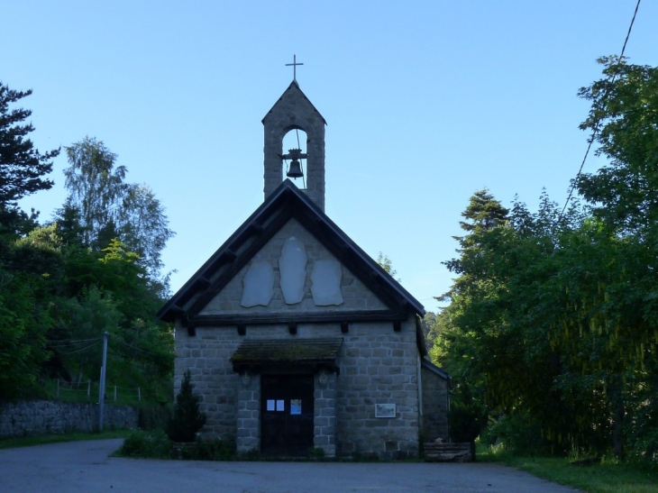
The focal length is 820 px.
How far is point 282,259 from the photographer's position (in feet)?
76.0

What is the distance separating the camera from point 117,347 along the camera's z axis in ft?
158

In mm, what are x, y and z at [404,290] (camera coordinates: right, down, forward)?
(2011, 1180, 21984)

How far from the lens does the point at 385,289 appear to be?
2245cm

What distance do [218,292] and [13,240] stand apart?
2178 cm

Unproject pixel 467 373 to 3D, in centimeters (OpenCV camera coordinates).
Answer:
(429, 394, 2550)

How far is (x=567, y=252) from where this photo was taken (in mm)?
16953

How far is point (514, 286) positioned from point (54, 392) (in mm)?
23581

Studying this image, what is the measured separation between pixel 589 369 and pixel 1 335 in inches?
708

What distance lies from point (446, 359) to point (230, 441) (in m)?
30.4

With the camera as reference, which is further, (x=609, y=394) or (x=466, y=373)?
(x=466, y=373)

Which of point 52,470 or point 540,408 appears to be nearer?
point 52,470

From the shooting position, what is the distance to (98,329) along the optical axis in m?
44.1

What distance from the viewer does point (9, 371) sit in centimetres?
2684

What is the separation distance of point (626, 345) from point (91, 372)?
124ft

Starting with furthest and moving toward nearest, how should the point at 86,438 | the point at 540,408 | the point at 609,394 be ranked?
the point at 86,438 > the point at 540,408 > the point at 609,394

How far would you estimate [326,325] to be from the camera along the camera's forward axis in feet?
74.4

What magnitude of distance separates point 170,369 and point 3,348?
88.7 ft

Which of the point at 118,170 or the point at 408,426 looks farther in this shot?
the point at 118,170

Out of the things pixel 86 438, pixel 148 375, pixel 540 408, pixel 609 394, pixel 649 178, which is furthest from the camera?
pixel 148 375

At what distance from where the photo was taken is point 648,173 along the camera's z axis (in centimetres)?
1430

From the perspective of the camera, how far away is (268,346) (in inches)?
875

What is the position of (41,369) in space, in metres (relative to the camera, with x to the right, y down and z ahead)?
(-12.92, 5.52, 37.03)
